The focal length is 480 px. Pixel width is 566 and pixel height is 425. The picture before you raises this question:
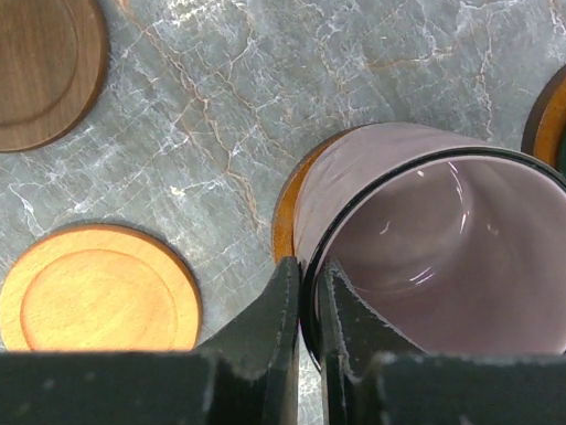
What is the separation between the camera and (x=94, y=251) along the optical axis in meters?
0.22

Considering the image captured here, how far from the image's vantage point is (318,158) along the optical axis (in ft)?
0.70

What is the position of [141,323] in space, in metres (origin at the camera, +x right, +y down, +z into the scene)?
(-0.067, 0.053, 0.232)

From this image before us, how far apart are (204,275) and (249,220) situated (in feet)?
0.12

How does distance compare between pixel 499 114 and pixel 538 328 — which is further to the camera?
pixel 499 114

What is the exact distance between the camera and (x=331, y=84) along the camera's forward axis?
0.22 m

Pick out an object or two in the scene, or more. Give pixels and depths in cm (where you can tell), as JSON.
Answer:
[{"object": "clear glass cup", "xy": [450, 243]}, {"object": "brown coaster", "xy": [285, 214], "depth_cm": 21.9}]

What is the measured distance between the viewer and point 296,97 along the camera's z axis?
0.22 metres

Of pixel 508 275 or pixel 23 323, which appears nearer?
pixel 508 275

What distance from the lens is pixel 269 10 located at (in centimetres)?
20.7

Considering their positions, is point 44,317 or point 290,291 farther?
point 44,317

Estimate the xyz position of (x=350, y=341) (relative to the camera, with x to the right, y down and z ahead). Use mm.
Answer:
(12, 22, 81)

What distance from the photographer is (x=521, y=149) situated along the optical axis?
0.23 meters

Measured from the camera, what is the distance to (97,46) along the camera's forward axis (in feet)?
0.65

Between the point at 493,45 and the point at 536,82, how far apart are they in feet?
0.10

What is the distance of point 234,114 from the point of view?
0.713 feet

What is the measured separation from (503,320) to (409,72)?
0.12 m

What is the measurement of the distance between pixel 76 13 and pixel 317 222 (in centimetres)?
13.7
